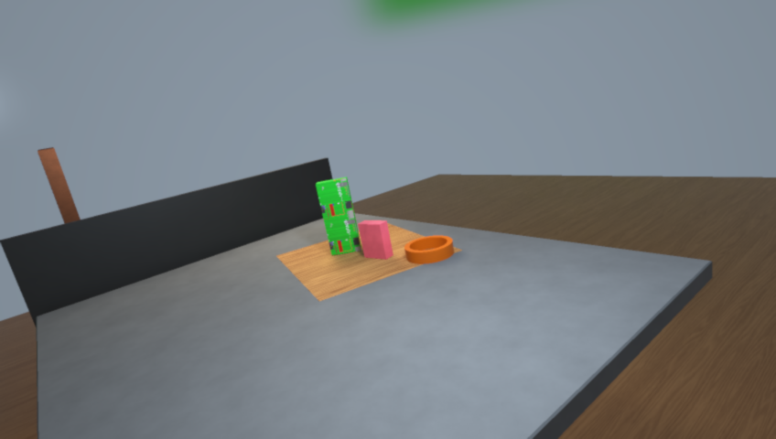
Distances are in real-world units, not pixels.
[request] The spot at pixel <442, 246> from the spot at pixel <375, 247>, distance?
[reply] 0.145 m.
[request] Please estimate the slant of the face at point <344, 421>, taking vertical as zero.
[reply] 90°.
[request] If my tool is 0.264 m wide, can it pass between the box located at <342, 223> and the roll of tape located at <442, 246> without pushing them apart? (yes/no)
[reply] No.
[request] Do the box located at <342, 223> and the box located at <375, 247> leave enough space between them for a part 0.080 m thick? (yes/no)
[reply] No.
